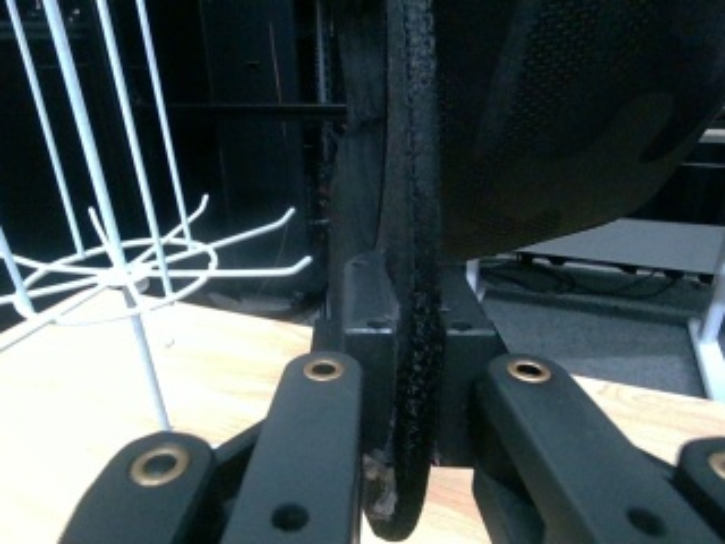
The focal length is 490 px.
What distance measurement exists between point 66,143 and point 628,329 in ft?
5.848

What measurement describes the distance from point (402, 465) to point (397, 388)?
0.041 feet

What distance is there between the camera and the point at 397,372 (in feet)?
0.261

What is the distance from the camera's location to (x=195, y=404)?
0.474 m

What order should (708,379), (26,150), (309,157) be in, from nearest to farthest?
(26,150), (708,379), (309,157)

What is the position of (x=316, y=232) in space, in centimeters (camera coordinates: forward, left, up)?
(184.1, 17.4, 14.8)

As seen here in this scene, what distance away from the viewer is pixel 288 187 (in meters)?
1.682

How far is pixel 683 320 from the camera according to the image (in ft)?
5.715

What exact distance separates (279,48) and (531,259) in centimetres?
132.9

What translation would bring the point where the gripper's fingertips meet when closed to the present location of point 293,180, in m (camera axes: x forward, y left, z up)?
(1.559, 0.241, 0.319)

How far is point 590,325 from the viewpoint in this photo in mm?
1732

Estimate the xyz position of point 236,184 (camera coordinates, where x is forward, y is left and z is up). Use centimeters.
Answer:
(168.7, 43.4, 30.1)

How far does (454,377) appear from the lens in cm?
8.0

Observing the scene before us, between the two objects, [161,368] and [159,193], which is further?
[159,193]

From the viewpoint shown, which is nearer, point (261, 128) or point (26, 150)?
point (26, 150)

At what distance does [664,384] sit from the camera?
56.37 inches

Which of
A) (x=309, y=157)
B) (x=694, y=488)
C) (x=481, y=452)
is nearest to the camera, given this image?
(x=694, y=488)

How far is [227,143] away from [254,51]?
31.0 centimetres

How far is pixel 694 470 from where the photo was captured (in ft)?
0.185

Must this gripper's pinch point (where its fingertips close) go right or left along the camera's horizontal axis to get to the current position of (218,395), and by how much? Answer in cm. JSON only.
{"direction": "left", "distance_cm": 14.9}

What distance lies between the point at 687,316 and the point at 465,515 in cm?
176.5

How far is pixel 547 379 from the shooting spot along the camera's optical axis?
72mm

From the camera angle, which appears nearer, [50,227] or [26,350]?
[26,350]

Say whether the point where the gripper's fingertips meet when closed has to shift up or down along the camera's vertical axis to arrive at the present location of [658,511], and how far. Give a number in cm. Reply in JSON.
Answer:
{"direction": "down", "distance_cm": 1.7}

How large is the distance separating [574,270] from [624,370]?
0.709 metres

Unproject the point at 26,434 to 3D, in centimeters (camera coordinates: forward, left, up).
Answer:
(44.0, 30.9, -14.9)

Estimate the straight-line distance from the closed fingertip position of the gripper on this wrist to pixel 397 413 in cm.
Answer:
3.7
